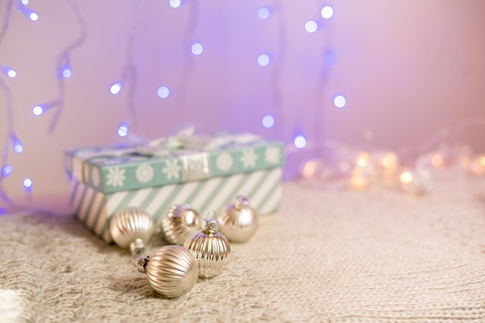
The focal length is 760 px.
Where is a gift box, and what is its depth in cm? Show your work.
Position in the image: (173, 176)
Opposite edges: (71, 186), (282, 164)
Apparent span = √((282 - 71)² + (186 - 164)²) = 212 px
Actual span ≈ 20.0 cm
Depth = focal length × actual span / apparent span = 760 × 20.0 / 212 = 71.7 cm
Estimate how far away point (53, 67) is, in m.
0.776
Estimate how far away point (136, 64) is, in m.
0.819
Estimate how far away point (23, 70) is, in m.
0.758
